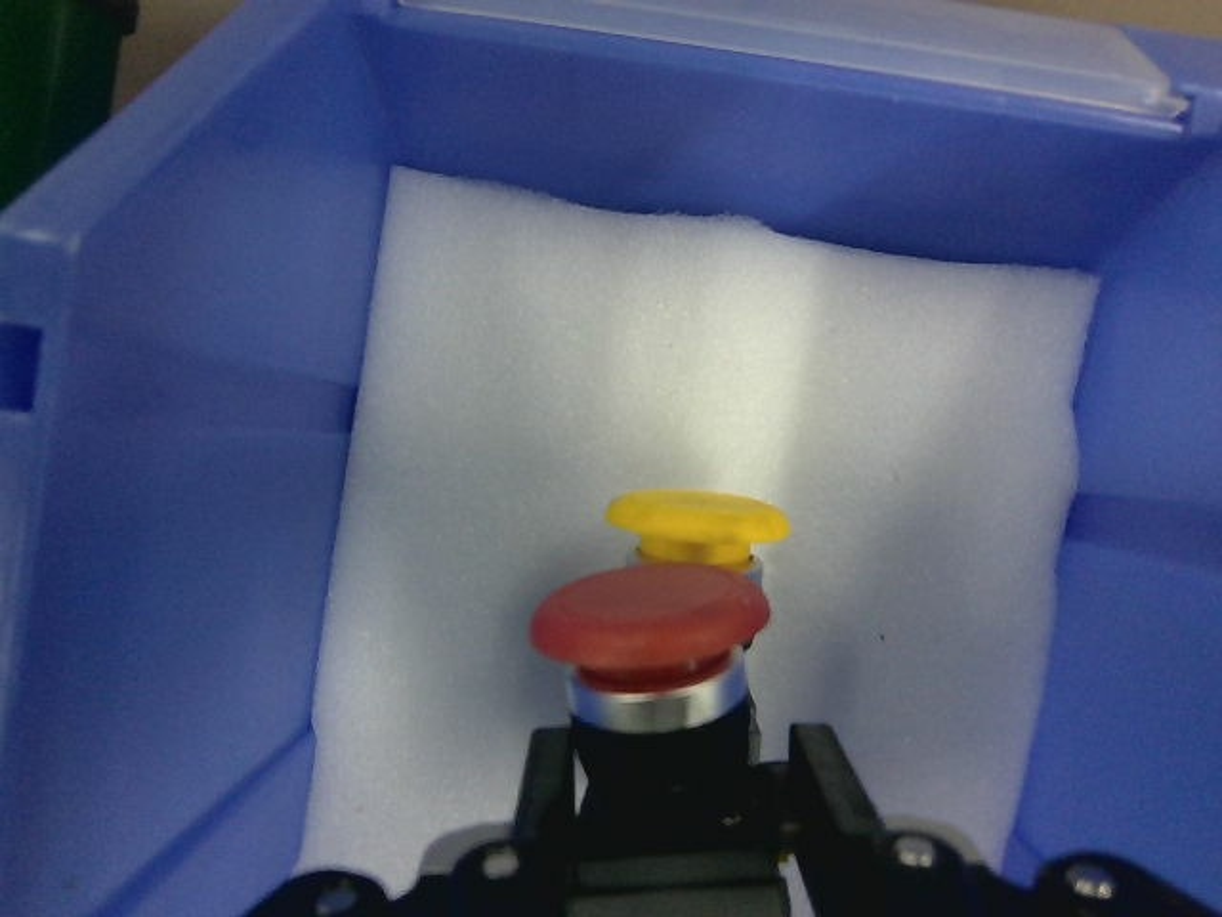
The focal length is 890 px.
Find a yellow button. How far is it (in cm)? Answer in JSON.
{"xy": [699, 518], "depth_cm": 17.4}
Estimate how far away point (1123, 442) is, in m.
0.20
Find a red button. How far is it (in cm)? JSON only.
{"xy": [650, 614], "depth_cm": 14.6}
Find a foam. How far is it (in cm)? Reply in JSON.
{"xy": [860, 423], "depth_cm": 21.2}
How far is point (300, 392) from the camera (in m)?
0.18
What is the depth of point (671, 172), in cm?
20.3
